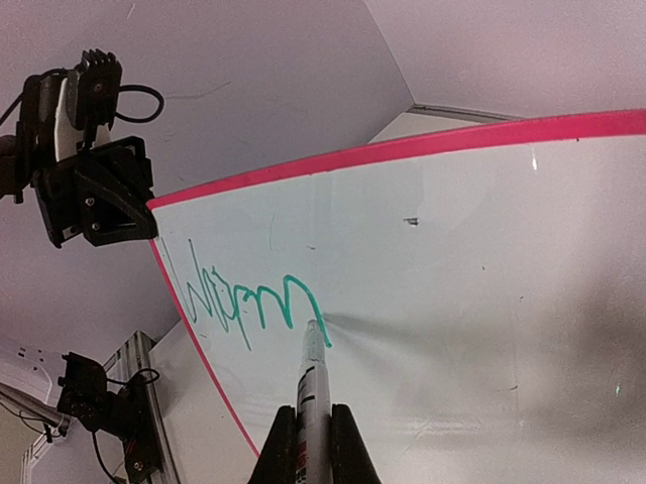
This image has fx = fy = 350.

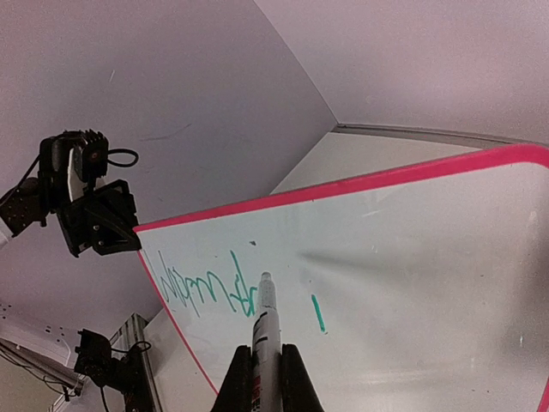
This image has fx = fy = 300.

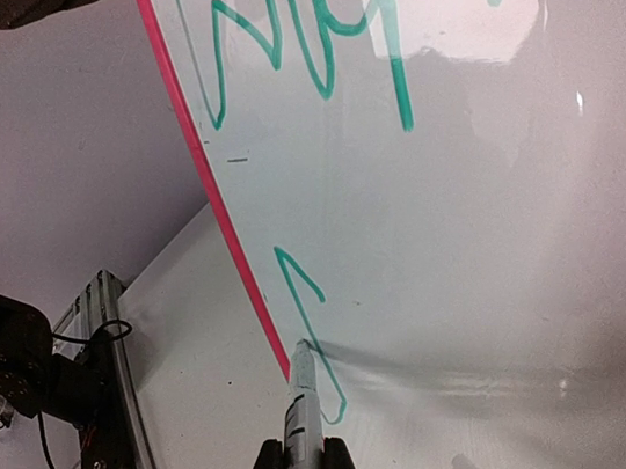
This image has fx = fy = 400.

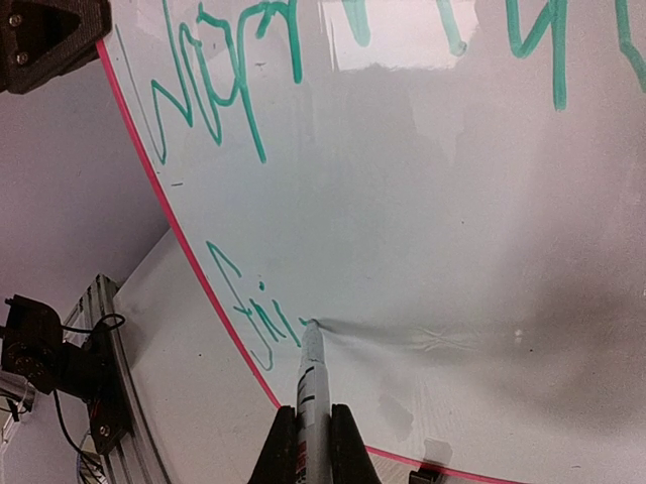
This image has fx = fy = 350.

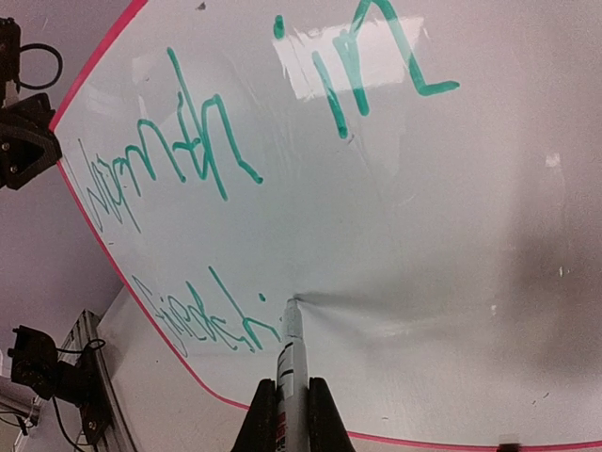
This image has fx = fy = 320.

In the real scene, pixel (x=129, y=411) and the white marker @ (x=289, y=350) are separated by 41.1 centimeters, point to point.
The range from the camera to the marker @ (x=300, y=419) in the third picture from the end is 9.6 centimeters.
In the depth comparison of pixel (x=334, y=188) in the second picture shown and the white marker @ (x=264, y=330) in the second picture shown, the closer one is the white marker @ (x=264, y=330) in the second picture shown.
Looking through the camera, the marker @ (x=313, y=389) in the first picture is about 9.8 centimeters away.
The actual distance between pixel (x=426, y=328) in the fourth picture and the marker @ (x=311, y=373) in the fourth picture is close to 4.1 centimeters.
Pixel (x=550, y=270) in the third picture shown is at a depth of 7.2 centimeters.
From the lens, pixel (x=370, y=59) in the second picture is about 51.5 centimeters away.
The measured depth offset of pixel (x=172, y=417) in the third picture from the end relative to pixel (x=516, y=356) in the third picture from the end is 22.5 centimeters.
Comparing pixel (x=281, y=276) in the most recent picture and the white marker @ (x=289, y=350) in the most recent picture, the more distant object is pixel (x=281, y=276) in the most recent picture.
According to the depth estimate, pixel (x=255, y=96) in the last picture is 10.2 centimeters from the camera.
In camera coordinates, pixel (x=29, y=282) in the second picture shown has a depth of 51.9 centimeters.
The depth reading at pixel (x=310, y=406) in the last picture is 7.6 centimeters.
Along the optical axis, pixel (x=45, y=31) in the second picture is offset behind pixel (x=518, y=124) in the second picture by 6.0 centimeters.
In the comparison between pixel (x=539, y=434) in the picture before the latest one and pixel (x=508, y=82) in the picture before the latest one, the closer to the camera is pixel (x=508, y=82) in the picture before the latest one.
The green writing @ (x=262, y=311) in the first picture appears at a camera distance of 17.0 centimeters.
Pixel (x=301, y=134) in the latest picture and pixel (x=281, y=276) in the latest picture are 6.5 centimeters apart.
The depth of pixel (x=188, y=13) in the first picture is 43.8 centimeters.
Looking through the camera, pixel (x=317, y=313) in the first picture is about 14.5 centimeters away.
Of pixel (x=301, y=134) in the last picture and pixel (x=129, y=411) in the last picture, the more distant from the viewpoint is pixel (x=129, y=411) in the last picture.
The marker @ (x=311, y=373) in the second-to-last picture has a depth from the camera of 11.1 centimeters.
